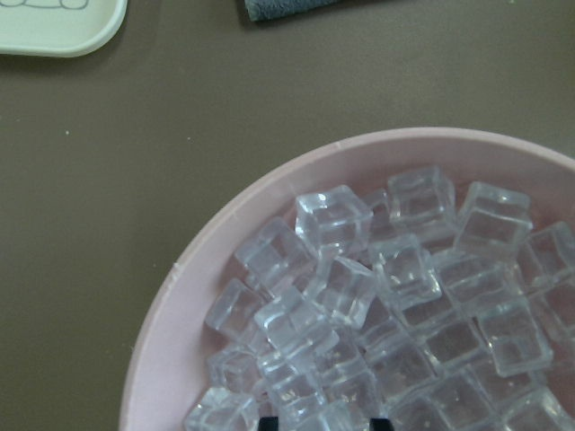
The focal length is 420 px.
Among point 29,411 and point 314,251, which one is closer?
point 314,251

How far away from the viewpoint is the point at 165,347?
0.151 m

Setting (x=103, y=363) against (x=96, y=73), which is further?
(x=96, y=73)

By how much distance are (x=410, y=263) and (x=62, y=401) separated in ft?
0.664

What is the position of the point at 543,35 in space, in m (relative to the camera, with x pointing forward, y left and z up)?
(0.245, -0.151, 0.106)

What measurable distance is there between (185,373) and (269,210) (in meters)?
0.074

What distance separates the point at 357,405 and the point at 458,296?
0.063 metres

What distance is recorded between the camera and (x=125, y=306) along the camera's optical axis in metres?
0.235

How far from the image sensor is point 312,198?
0.537ft

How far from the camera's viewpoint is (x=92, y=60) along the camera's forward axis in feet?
0.846

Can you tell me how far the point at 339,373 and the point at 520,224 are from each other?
9.4cm

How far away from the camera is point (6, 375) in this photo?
23.3 centimetres

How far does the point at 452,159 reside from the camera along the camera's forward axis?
15.2cm

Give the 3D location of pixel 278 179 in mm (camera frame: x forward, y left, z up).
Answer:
(140, 4, 12)

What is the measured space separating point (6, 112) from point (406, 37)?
9.81 inches

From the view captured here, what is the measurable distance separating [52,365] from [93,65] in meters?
0.180

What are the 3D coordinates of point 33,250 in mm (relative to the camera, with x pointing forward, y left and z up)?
(243, 149, -22)

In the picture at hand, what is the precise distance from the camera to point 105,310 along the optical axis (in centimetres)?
23.5

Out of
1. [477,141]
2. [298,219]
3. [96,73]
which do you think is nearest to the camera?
[477,141]

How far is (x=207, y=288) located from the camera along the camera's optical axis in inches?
6.47

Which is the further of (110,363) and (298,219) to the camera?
(110,363)

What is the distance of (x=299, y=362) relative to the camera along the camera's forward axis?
173mm

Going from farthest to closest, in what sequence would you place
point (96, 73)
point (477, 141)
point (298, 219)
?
point (96, 73) > point (298, 219) > point (477, 141)
